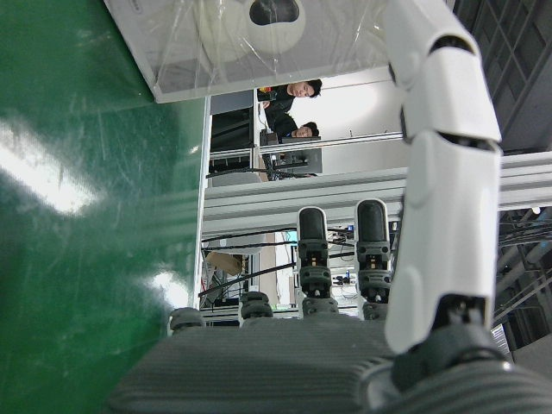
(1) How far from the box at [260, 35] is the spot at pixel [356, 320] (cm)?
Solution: Around 19.1 cm, point to point.
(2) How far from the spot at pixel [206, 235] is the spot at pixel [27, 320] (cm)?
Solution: Around 37.9 cm, point to point.
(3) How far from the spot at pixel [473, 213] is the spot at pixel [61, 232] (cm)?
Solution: Around 14.6 cm, point to point.
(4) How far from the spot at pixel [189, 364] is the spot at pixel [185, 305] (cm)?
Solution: Around 20.5 cm, point to point.
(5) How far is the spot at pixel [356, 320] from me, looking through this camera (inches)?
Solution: Around 4.4 in.
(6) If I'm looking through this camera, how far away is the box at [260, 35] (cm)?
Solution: Estimated at 24.2 cm.
